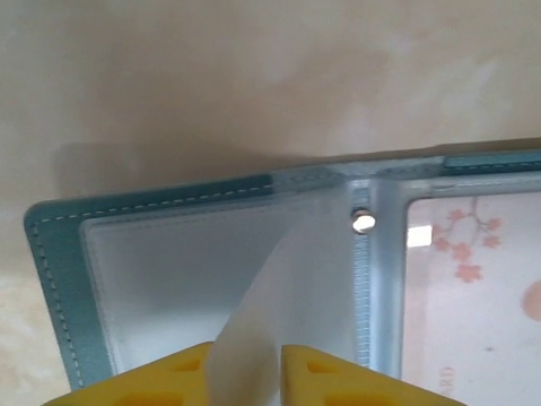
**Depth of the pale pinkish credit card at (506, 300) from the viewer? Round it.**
11 cm

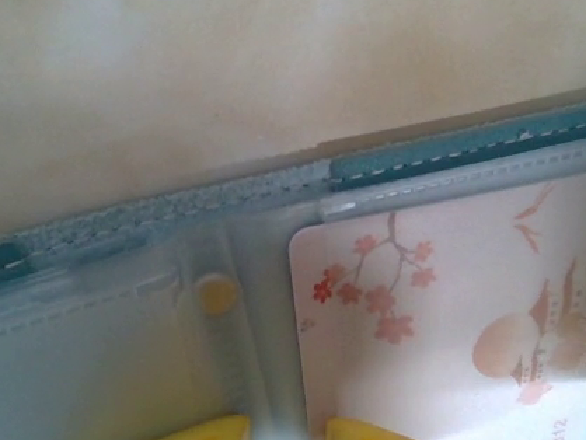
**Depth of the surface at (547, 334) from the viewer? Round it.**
10 cm

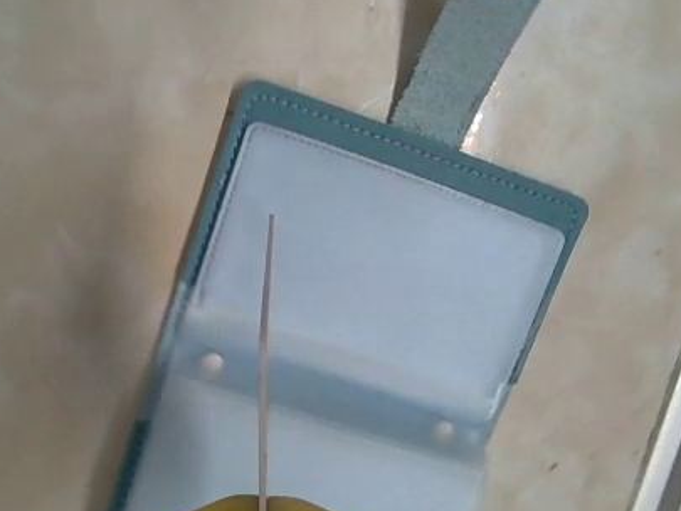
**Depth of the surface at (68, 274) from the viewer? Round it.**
17 cm

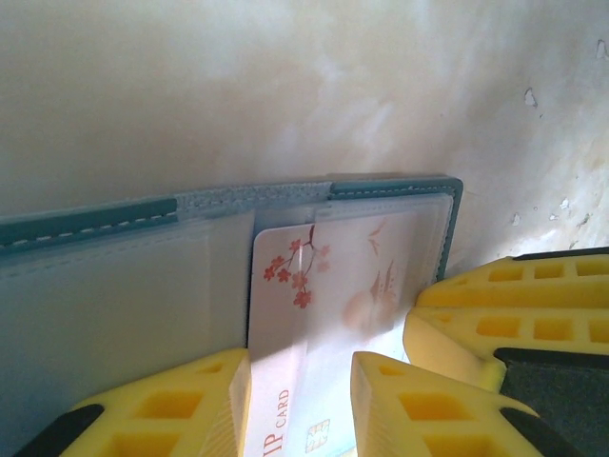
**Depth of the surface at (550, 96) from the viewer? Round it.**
15 cm

